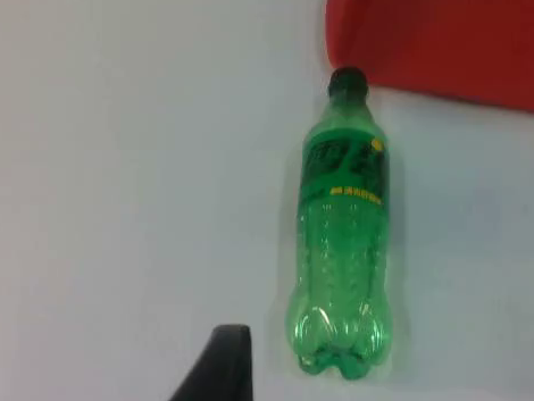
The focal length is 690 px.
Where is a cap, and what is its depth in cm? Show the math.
Position in the image: (348, 80)
Edges: (330, 82), (366, 82)
Size in pixels = 366 - 330 = 36 px
Actual size ≈ 2.8 cm
Distance from the camera = focal length × actual size / size in pixels = 690 × 2.8 / 36 = 53.7 cm
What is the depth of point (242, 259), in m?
0.474
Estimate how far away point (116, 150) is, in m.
0.546
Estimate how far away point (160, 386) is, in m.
0.417
